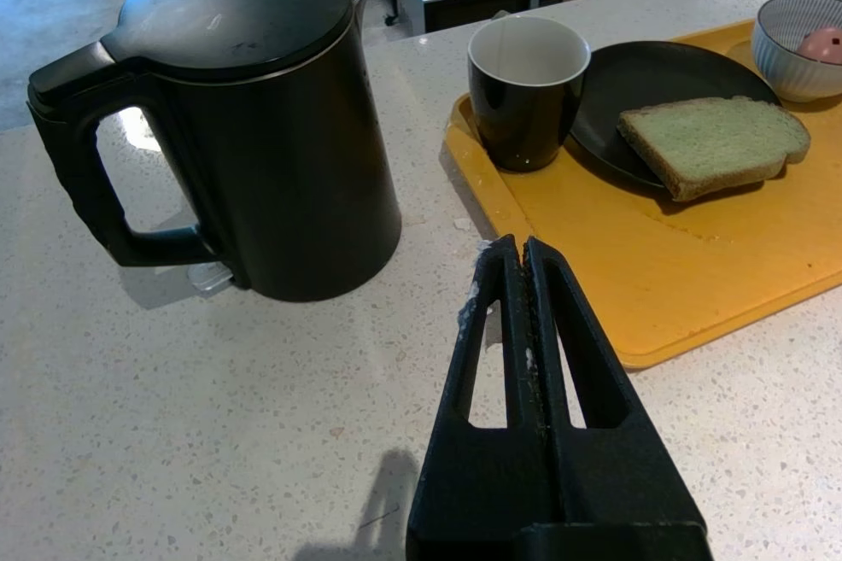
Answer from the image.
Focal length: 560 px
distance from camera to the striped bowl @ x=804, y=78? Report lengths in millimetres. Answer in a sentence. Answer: The distance from the camera to the striped bowl @ x=804, y=78 is 490 millimetres.
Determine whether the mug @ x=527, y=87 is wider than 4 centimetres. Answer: yes
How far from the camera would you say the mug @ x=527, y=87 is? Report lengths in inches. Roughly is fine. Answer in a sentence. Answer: The mug @ x=527, y=87 has a depth from the camera of 15 inches.
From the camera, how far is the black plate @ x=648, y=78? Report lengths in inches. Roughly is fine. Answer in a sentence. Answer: The z-distance from the camera to the black plate @ x=648, y=78 is 21 inches.
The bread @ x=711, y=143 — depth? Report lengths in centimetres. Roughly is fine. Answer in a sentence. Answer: Relative to the camera, the bread @ x=711, y=143 sits at a depth of 45 centimetres.
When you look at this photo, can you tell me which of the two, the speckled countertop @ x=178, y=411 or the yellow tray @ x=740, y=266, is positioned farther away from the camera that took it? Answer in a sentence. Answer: Of the two, the speckled countertop @ x=178, y=411 and the yellow tray @ x=740, y=266, the farther is the yellow tray.
